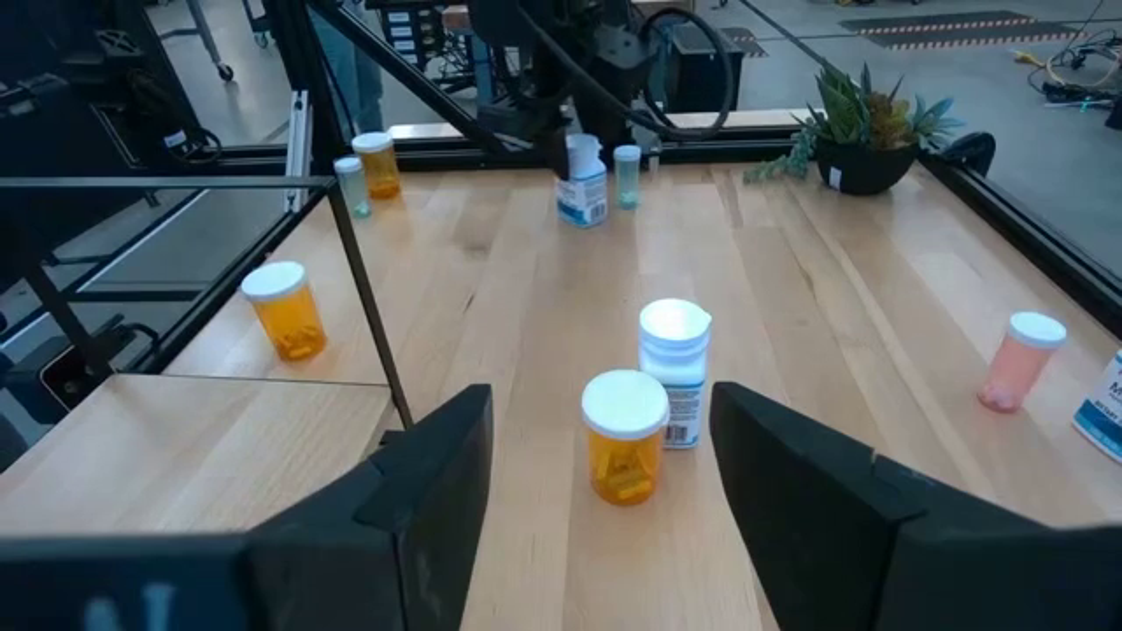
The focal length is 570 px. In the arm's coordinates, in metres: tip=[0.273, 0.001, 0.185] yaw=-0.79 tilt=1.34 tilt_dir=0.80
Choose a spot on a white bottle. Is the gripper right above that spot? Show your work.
White bottle: at (675, 321)
Where the gripper would land: below the image
Gap right in the image: about 0.046 m
Gap up in the image: about 0.181 m
Image right, in the arm's axes = (cos(yaw), sin(yaw)) = (cos(-0.79), sin(-0.79)) = (0.704, -0.710)
Image up, in the arm's axes = (-sin(yaw), cos(yaw)) = (0.710, 0.704)
Move = gap right * image right + gap up * image up = 0.046 * (0.704, -0.710) + 0.181 * (0.710, 0.704) = (0.161, 0.095) m
New position = tip + move = (0.273, 0.001) + (0.161, 0.095) = (0.434, 0.096) m
Length of the move = sqrt(0.161^2 + 0.095^2) = 0.187 m
Lined up (within 0.02 m)? 0.187 >= 0.02, so no
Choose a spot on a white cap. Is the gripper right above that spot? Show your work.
White cap: at (624, 404)
Where the gripper would land: below the image
Gap right in the image: about 0.014 m
Gap up in the image: about 0.137 m
Image right, in the arm's axes = (cos(yaw), sin(yaw)) = (cos(-0.79), sin(-0.79)) = (0.704, -0.710)
Image up, in the arm's axes = (-sin(yaw), cos(yaw)) = (0.710, 0.704)
Move = gap right * image right + gap up * image up = 0.014 * (0.704, -0.710) + 0.137 * (0.710, 0.704) = (0.107, 0.087) m
New position = tip + move = (0.273, 0.001) + (0.107, 0.087) = (0.380, 0.088) m
Length of the move = sqrt(0.107^2 + 0.087^2) = 0.138 m
Lined up (within 0.02 m)? 0.138 >= 0.02, so no
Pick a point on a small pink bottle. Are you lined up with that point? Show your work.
Small pink bottle: at (1035, 335)
Where the gripper would land: below the image
Gap right in the image: about 0.253 m
Gap up in the image: about 0.181 m
Image right, in the arm's axes = (cos(yaw), sin(yaw)) = (cos(-0.79), sin(-0.79)) = (0.704, -0.710)
Image up, in the arm's axes = (-sin(yaw), cos(yaw)) = (0.710, 0.704)
Move = gap right * image right + gap up * image up = 0.253 * (0.704, -0.710) + 0.181 * (0.710, 0.704) = (0.307, -0.052) m
New position = tip + move = (0.273, 0.001) + (0.307, -0.052) = (0.580, -0.051) m
Length of the move = sqrt(0.307^2 + (-0.052)^2) = 0.311 m
Lined up (within 0.02 m)? 0.311 >= 0.02, so no
